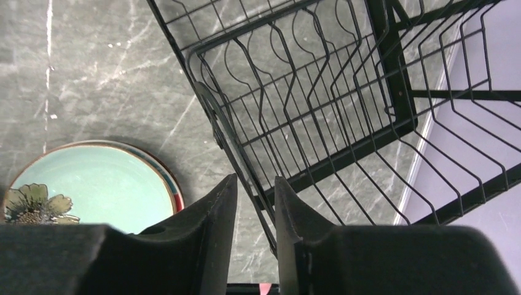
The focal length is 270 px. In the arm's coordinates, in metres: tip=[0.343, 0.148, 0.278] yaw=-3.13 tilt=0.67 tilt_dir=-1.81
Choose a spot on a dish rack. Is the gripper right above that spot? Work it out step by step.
Dish rack: pixel (284, 98)
Spot straight below the gripper: (227, 119)
Error right in the picture ≈ 0.090 m
Error up in the picture ≈ 0.032 m
Picture right, in the arm's axes = (cos(yaw), sin(yaw)) = (cos(-3.13), sin(-3.13)) = (-1.000, -0.012)
Picture up, in the arm's axes = (-sin(yaw), cos(yaw)) = (0.012, -1.000)
Move = error right × picture right + error up × picture up = 0.090 × (-1.000, -0.012) + 0.032 × (0.012, -1.000) = (-0.090, -0.033) m
Target = tip + move = (0.343, 0.148) + (-0.090, -0.033) = (0.253, 0.115) m
Distance to move = √((-0.090)² + (-0.033)²) = 0.096 m
Lined up (within 0.02 m)? 0.096 ≥ 0.02, so no
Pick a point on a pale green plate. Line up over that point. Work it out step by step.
Pale green plate: pixel (114, 187)
Spot straight below the gripper: (227, 119)
Error right in the picture ≈ -0.156 m
Error up in the picture ≈ -0.081 m
Picture right, in the arm's axes = (cos(yaw), sin(yaw)) = (cos(-3.13), sin(-3.13)) = (-1.000, -0.012)
Picture up, in the arm's axes = (-sin(yaw), cos(yaw)) = (0.012, -1.000)
Move = error right × picture right + error up × picture up = -0.156 × (-1.000, -0.012) + (-0.081) × (0.012, -1.000) = (0.155, 0.083) m
Target = tip + move = (0.343, 0.148) + (0.155, 0.083) = (0.498, 0.231) m
Distance to move = √(0.155² + 0.083²) = 0.176 m
Already lined up (within 0.02 m)? 0.176 ≥ 0.02, so no
